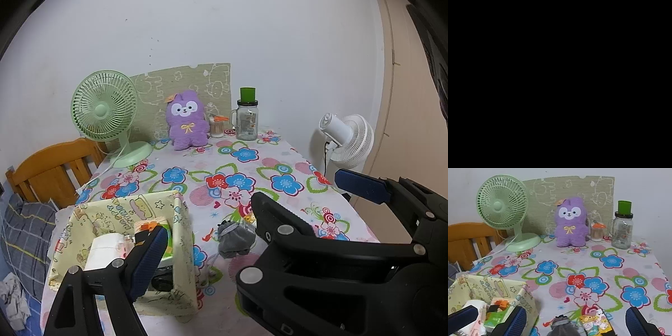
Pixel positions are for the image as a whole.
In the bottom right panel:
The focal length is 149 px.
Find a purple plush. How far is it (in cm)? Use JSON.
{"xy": [570, 222], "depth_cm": 57.1}
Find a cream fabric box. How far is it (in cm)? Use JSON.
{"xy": [519, 297], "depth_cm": 23.8}
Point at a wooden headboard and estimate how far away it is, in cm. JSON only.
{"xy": [457, 241], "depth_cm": 78.2}
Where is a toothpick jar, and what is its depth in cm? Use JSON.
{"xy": [597, 231], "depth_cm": 61.4}
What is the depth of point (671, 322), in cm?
27.8
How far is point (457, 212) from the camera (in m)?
0.699
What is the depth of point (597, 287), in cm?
39.6
